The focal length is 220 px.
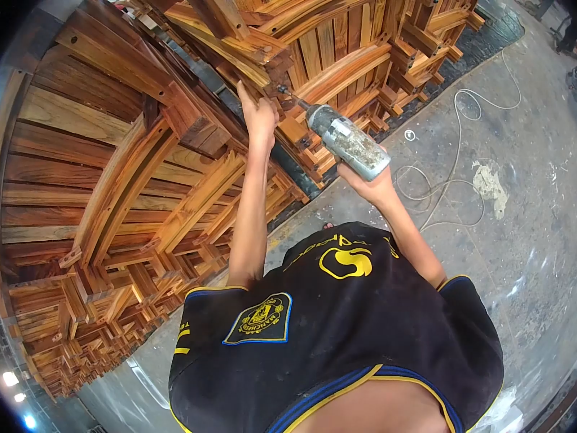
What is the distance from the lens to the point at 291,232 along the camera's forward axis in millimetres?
1461

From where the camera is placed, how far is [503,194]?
43.48 inches

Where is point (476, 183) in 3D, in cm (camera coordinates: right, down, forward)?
(136.5, -25.2, 117.2)

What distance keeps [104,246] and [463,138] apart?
199.2 cm

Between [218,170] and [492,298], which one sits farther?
[492,298]

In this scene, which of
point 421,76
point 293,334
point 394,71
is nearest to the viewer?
point 293,334

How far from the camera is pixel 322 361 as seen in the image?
5.95 inches

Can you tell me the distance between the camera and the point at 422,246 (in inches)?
12.92

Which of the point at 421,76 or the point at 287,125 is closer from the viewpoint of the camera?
the point at 287,125

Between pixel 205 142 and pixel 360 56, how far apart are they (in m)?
0.521

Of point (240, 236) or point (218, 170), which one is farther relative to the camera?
point (218, 170)

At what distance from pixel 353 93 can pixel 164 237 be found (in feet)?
2.781

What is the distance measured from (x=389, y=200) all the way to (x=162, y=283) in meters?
1.082

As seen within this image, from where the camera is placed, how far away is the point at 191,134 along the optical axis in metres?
0.259

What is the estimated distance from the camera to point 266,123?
14.58 inches

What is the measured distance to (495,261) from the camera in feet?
3.698

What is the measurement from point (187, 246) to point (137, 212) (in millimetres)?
424

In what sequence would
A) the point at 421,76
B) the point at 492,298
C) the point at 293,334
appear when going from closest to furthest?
the point at 293,334, the point at 421,76, the point at 492,298

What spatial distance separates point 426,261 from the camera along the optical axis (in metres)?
0.329

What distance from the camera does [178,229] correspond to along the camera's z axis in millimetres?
611

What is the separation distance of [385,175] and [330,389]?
0.923 feet

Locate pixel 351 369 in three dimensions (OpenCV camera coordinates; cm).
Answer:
(4.8, 12.1, 13.9)

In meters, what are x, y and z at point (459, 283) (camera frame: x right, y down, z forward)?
(0.292, 0.115, 0.282)
